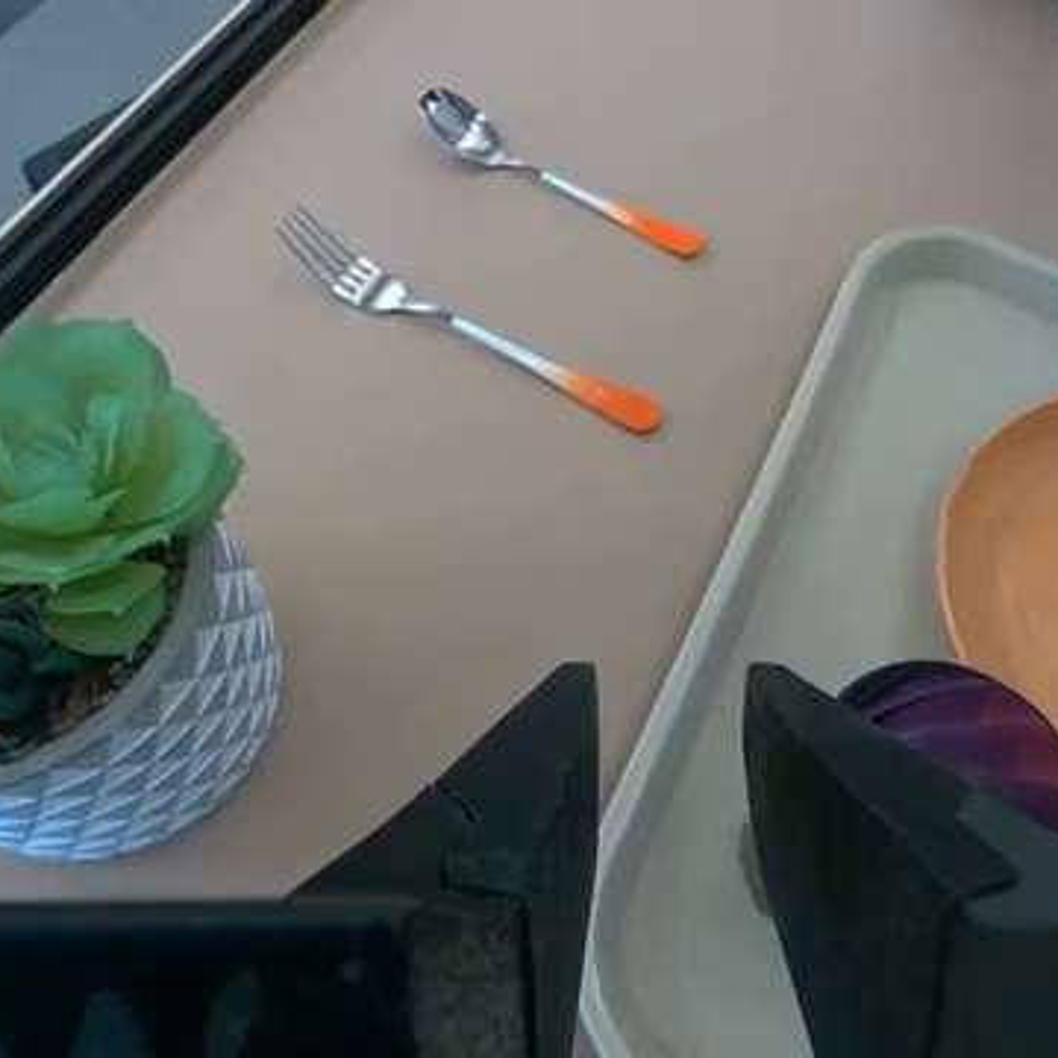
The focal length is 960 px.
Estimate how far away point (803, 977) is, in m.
0.087
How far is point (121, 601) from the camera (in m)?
0.232
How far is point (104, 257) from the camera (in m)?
0.465
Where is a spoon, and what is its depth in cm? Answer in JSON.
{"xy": [456, 121], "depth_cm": 51.7}
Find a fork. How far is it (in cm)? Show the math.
Position in the image: (365, 289)
Edge pixels: (276, 229), (645, 430)
Span in pixels = sqrt((645 - 276)^2 + (430 - 229)^2) = 420 px
Actual span: about 21.6 cm
Distance = focal length * actual span / span in pixels = 960 * 21.6 / 420 = 49.4 cm
